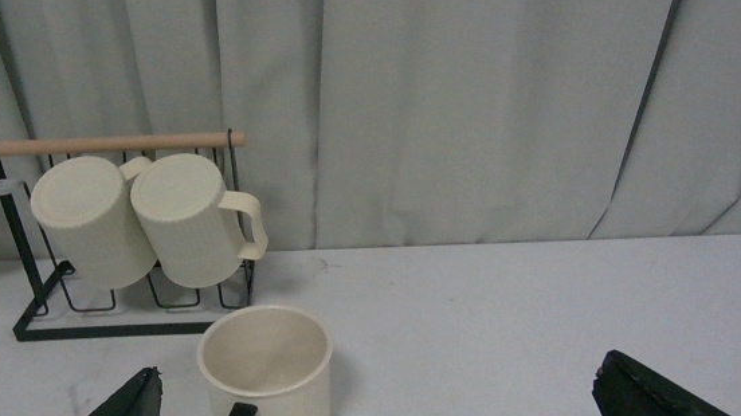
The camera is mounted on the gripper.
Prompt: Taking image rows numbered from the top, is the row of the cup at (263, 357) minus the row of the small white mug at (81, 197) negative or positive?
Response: positive

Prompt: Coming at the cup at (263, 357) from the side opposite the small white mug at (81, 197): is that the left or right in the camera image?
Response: right

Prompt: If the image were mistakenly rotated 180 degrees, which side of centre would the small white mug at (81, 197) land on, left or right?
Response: right

